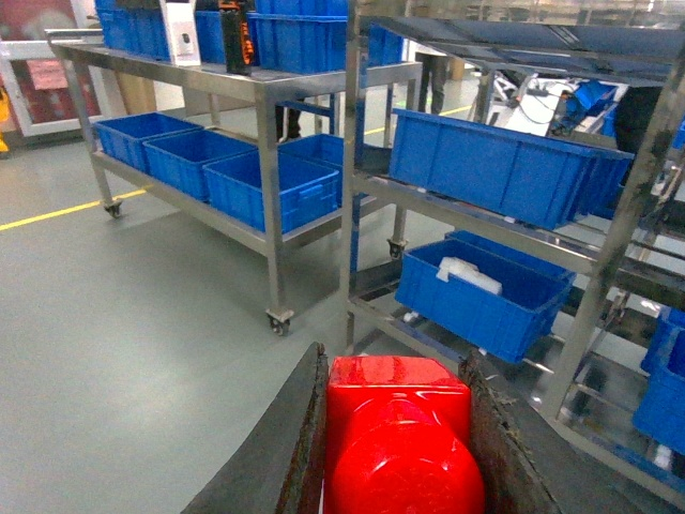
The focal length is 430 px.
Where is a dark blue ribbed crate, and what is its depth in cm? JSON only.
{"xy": [122, 136], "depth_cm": 200.2}
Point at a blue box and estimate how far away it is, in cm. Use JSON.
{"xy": [527, 177], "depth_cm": 91.4}
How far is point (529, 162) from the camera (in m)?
0.90
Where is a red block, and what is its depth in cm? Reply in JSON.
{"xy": [398, 411], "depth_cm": 8.4}
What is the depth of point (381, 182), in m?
1.14
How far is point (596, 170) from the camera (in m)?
0.95
